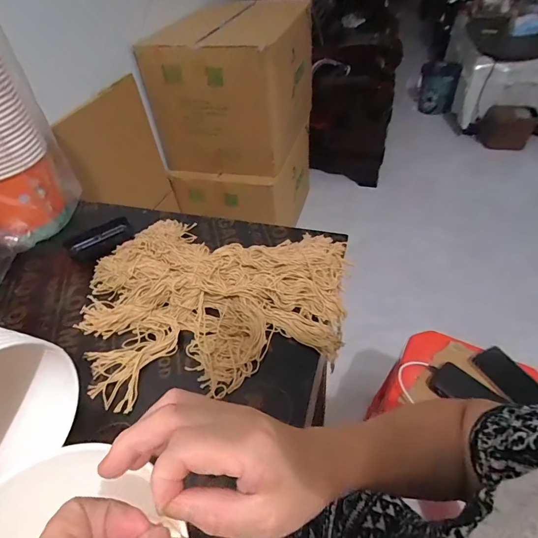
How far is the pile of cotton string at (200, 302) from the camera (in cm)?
51.8
